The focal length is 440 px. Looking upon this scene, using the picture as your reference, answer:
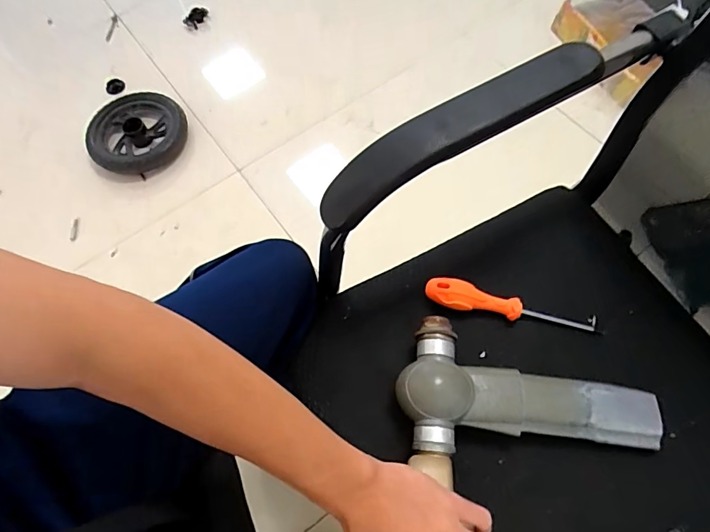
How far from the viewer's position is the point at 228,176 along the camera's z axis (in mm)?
1199

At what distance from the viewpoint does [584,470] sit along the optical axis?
1.430 feet

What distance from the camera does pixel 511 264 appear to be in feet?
1.75

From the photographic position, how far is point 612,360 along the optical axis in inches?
19.21

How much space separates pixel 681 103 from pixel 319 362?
1.29 m

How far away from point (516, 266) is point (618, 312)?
125 mm

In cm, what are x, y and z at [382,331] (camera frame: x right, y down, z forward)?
(3.2, 7.5, 50.6)

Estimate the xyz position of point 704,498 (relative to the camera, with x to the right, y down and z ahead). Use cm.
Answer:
(33.9, 22.5, 42.3)

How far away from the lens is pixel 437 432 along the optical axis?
41.3cm

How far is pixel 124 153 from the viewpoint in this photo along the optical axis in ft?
3.89

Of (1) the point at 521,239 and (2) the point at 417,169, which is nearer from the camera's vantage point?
(2) the point at 417,169

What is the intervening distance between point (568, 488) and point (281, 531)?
58.3 cm

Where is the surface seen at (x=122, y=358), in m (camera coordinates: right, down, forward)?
(-0.142, 0.057, 0.268)

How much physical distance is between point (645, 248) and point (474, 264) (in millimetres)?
736

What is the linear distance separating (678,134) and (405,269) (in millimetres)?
1056

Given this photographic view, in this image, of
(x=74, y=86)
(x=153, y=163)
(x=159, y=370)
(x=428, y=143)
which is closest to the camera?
(x=159, y=370)

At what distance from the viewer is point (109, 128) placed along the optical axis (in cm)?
119.0

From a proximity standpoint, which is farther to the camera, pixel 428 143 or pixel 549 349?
pixel 549 349

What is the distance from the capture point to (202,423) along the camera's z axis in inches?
11.97

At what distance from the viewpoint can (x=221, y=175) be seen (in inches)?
47.22

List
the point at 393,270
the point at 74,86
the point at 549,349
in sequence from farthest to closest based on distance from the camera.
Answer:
the point at 74,86
the point at 393,270
the point at 549,349

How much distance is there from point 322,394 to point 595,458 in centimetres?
28.6
